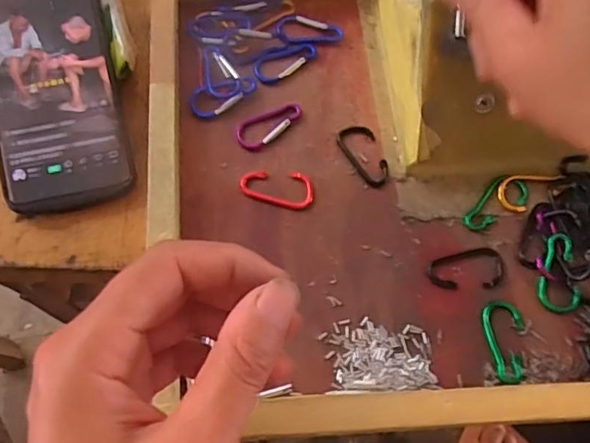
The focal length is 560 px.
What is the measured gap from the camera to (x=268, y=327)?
17.3cm

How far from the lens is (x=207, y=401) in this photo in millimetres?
158

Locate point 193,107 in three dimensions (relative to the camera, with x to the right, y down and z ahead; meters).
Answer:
(-0.065, -0.072, 0.351)

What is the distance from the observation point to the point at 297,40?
37.6 cm

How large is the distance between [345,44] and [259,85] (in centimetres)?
6.8

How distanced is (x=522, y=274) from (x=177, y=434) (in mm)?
241

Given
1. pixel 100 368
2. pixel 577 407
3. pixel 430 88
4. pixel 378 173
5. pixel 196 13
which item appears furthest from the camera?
pixel 196 13

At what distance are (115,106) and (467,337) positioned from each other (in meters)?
0.25

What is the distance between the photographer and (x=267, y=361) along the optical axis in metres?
0.17

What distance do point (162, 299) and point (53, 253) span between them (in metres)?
0.18

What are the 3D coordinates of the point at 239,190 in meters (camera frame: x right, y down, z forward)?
(-0.034, -0.019, 0.335)

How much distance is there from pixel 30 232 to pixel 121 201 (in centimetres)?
5.7

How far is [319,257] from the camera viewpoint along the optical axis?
1.058 ft

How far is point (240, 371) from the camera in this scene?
162mm

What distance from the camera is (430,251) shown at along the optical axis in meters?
0.33

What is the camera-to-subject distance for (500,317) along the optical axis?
0.32 m

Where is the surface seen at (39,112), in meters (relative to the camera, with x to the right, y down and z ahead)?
(-0.157, -0.067, 0.335)

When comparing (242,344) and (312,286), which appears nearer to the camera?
(242,344)

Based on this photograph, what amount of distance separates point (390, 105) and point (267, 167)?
94 millimetres

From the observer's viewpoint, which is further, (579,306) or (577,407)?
(579,306)

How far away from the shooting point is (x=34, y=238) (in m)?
0.33

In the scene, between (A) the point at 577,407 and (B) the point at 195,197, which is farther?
(B) the point at 195,197

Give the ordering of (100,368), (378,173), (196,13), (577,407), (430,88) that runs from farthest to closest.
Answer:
(196,13), (378,173), (430,88), (577,407), (100,368)
